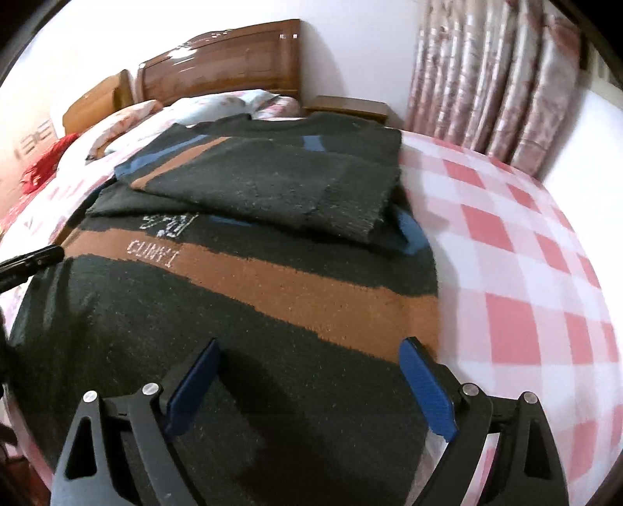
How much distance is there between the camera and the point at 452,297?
5.51 inches

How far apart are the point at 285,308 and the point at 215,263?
59mm

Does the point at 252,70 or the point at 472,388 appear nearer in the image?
the point at 472,388

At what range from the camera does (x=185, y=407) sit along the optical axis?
6.6 centimetres

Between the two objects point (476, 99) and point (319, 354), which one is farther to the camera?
point (476, 99)

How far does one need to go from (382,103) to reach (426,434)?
163.6cm

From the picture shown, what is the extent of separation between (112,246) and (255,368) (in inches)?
7.09

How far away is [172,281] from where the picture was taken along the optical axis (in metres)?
0.140

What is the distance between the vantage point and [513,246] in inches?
6.66

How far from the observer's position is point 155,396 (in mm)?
61

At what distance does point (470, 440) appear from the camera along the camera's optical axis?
4.3 centimetres

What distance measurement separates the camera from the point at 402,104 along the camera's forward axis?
1172 millimetres

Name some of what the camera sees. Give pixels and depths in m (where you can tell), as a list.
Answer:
- wooden headboard [230,58]
- nightstand [351,106]: 1.100 m
- patterned curtain [498,78]
- dark sweater [218,296]: 0.134 m
- checked bedspread [518,273]: 0.152 m

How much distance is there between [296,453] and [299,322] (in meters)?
0.068

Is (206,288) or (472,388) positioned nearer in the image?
(472,388)

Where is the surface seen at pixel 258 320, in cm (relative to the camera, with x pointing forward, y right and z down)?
(12.5, -2.8, 2.6)

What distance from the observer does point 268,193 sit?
0.530 ft

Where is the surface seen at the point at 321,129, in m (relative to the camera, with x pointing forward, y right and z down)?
(0.271, 0.012, -0.185)
